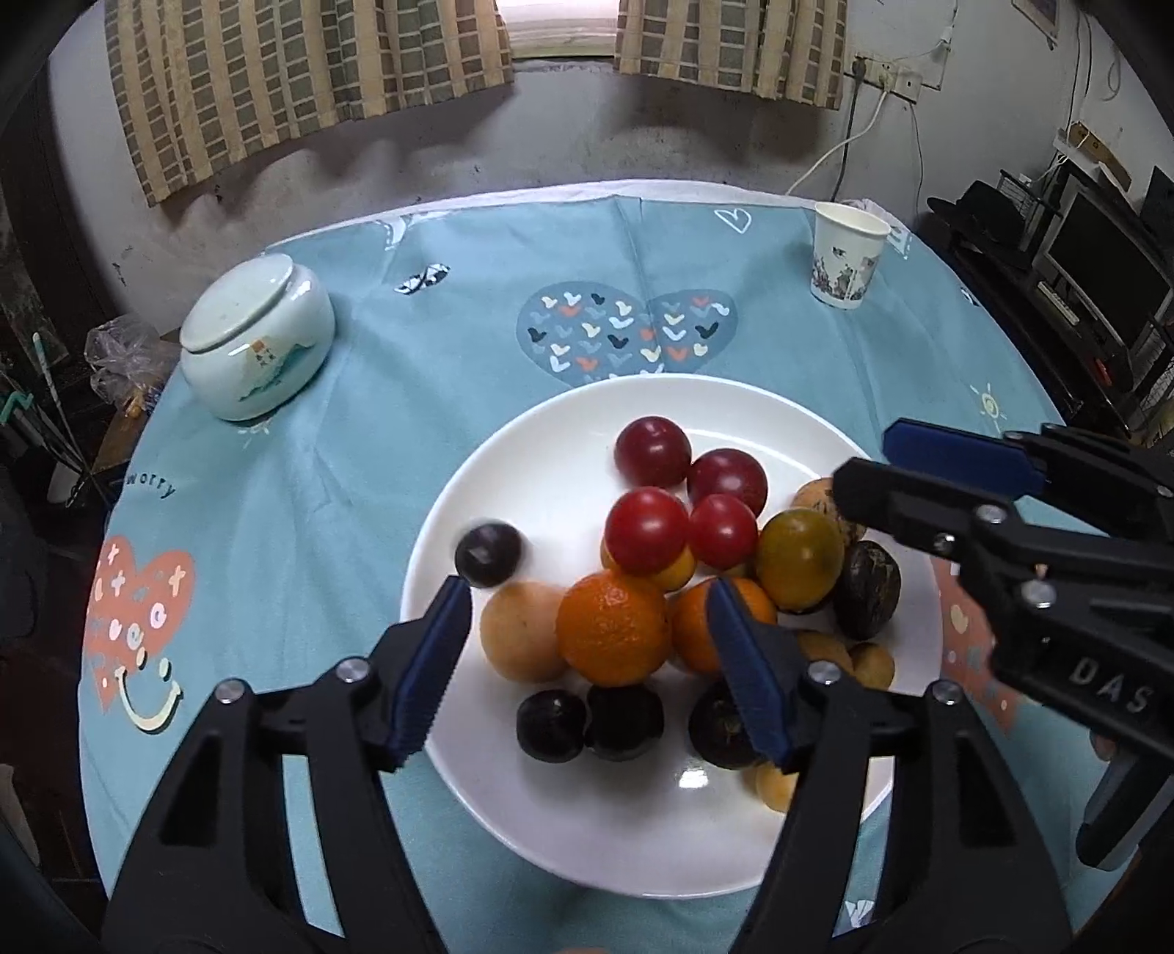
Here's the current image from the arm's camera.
[request] After mirroring the image top-to-bottom, which would appear higher, the dark purple fruit at column 552, row 720 or the paper cup?
[reply] The dark purple fruit
[request] If the lens is focused on the paper cup, should I tell the photographer to turn the focus nearer or farther to sharpen the dark purple fruit at column 552, row 720?
[reply] Nearer
[request] Were the paper cup swapped with the tomato at column 646, row 531, would the paper cup move toward the right side of the frame?
[reply] No
[request] Seen from the camera, is the motion right or left when the hand shifts sideways from where the tomato at column 646, row 531 is to where the paper cup is?
[reply] Right
[request] Does the tomato at column 646, row 531 fail to be farther from the lens than the paper cup?
[reply] Yes
